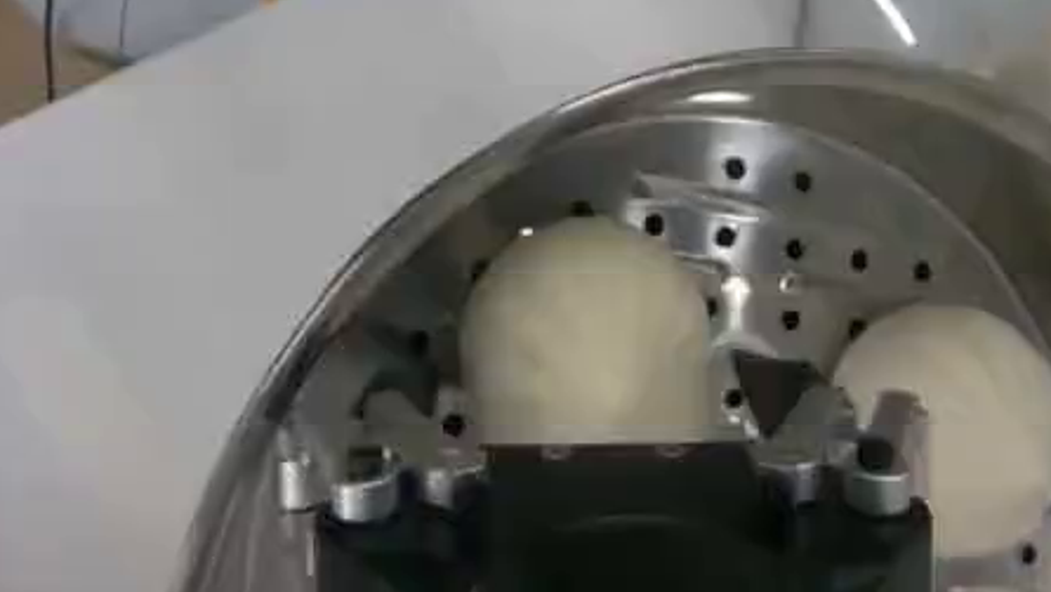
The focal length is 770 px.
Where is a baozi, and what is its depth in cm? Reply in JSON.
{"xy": [587, 324], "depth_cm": 19.3}
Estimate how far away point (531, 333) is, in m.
0.196
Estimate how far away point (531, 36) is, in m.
0.398
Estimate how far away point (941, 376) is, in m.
0.225
